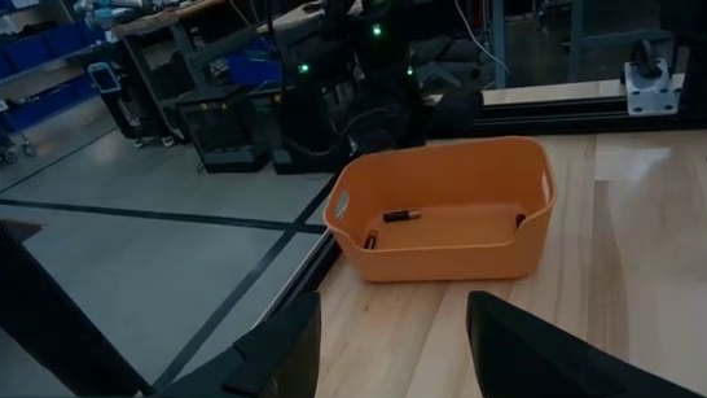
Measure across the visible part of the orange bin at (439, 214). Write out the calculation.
Physical size ≈ 14.2 cm
Edge pixels: (436, 142), (443, 281)
Size in the image = √((443 − 436)² + (281 − 142)²) = 139 px
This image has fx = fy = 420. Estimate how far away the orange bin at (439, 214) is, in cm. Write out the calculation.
Depth = focal length × physical size ÷ size in the image = 420 × 14.2 ÷ 139 = 42.9 cm
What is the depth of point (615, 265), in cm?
36.3
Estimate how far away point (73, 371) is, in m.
1.093
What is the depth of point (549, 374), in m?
0.069
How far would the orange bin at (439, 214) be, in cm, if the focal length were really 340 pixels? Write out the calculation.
Depth = focal length × physical size ÷ size in the image = 340 × 14.2 ÷ 139 = 34.7 cm
